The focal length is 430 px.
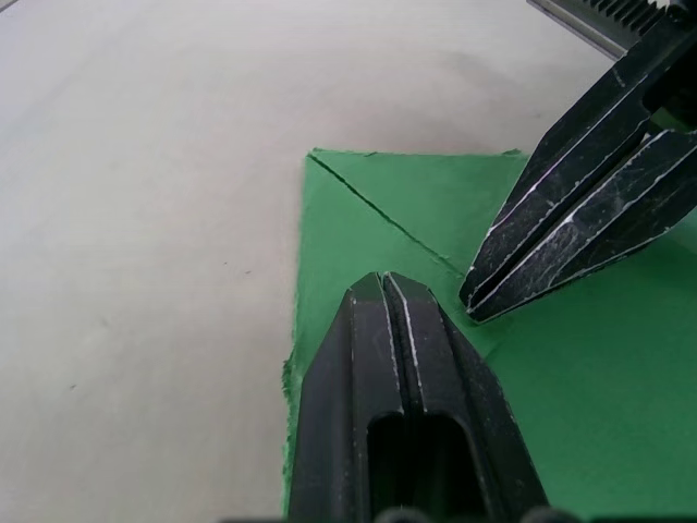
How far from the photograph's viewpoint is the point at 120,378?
101mm

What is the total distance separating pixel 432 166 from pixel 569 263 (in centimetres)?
5.5

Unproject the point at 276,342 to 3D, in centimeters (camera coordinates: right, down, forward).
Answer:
(-1.7, 1.9, 10.0)

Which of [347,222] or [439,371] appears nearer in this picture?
[439,371]

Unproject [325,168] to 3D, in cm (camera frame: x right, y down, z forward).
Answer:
(-0.7, -2.7, 12.5)

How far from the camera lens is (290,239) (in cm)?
11.4

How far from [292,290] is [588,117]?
2.98 inches

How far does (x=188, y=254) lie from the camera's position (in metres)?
0.117

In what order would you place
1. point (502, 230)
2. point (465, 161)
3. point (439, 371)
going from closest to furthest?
point (439, 371) → point (502, 230) → point (465, 161)

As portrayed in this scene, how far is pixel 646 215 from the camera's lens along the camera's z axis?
0.256 ft

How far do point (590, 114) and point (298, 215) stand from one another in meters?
0.072

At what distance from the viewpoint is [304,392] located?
6.4cm

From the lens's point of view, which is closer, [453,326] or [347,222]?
[453,326]

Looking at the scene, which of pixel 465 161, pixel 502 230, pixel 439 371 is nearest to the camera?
pixel 439 371

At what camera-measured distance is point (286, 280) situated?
0.108m

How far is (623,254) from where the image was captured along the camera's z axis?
0.264 feet

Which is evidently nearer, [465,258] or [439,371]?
[439,371]

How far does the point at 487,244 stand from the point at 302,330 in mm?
47

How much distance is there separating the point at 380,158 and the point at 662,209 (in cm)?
7.2

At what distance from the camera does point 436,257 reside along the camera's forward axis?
0.109 meters

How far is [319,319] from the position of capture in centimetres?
10.0

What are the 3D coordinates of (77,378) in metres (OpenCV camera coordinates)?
(-0.065, 0.028, 0.102)
